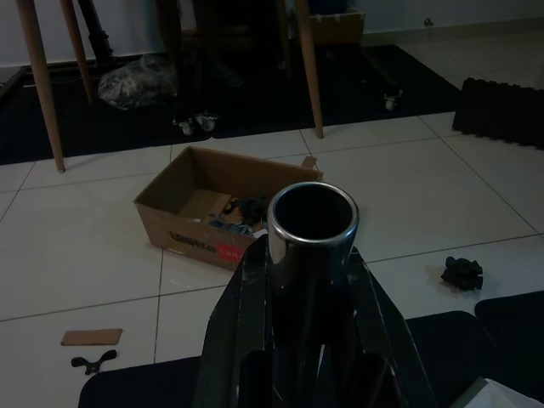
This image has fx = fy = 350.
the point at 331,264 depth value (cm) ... 6.9
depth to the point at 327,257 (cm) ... 6.7
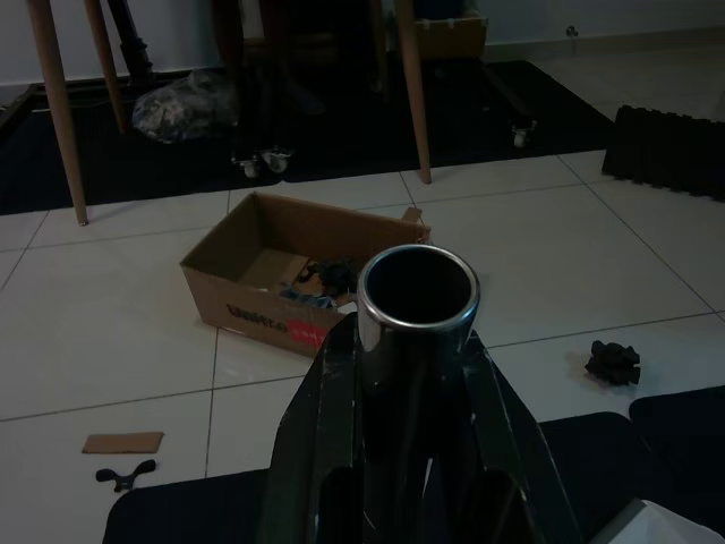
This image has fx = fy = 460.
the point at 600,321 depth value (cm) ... 99.1
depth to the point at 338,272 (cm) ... 103.3
